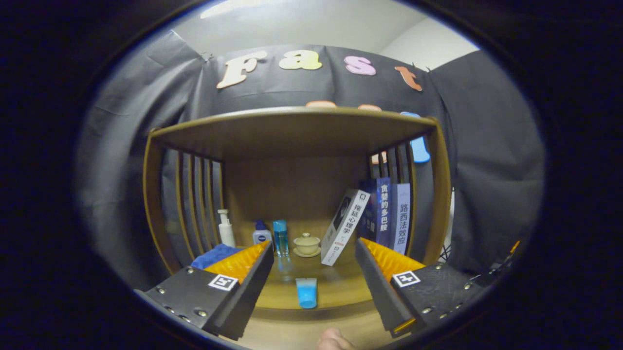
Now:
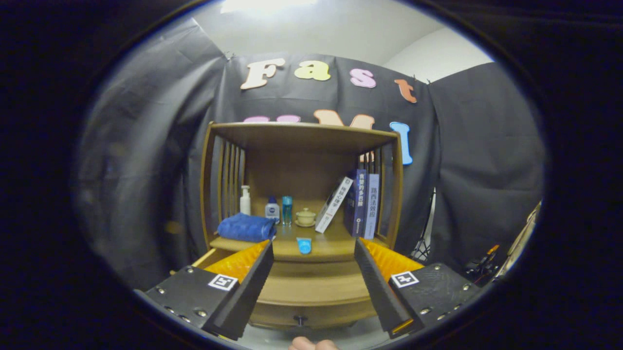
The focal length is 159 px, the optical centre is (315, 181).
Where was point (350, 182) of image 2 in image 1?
[367, 197]
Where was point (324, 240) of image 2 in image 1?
[335, 279]
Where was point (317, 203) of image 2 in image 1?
[321, 223]
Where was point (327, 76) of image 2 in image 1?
[318, 64]
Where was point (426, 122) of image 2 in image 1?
[436, 111]
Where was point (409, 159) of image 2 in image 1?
[424, 156]
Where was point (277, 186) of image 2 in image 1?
[267, 208]
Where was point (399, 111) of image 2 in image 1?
[407, 99]
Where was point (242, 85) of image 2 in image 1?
[219, 84]
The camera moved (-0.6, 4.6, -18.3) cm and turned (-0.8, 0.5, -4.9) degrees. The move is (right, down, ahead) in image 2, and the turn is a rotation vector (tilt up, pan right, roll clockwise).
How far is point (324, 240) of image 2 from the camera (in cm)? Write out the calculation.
Same point in image 1: (335, 279)
Lens distortion: too large to triangulate
Depth ≈ 48.7 cm
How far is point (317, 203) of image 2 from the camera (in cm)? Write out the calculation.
Same point in image 1: (321, 223)
Lens distortion: too large to triangulate
Depth ≈ 71.9 cm
